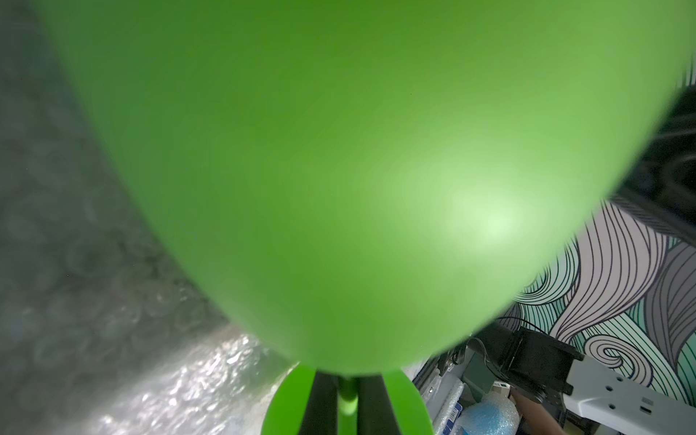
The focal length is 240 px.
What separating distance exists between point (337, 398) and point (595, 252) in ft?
2.270

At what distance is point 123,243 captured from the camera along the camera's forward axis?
0.205 ft

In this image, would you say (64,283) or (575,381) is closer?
(64,283)

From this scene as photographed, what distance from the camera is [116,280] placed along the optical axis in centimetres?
6.4

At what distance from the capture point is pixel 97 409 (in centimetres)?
6.9

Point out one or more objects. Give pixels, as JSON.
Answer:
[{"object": "green cup", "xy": [302, 168]}]

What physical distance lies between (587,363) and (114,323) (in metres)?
0.503

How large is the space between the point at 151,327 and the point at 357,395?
0.067 metres

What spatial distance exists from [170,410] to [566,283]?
0.745m

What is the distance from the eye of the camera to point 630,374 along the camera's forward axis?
0.517 metres

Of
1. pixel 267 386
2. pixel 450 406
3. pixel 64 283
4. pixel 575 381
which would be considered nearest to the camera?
pixel 64 283

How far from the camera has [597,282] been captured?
20.73 inches

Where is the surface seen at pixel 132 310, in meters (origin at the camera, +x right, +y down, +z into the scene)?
(-0.061, 0.025, 0.068)

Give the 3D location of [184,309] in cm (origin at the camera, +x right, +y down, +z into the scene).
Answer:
(-5.3, 2.8, 7.8)

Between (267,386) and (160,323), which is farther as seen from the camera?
(267,386)

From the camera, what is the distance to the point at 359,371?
8.0cm

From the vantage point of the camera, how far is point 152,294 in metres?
0.070

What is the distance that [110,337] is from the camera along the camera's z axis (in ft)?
0.216
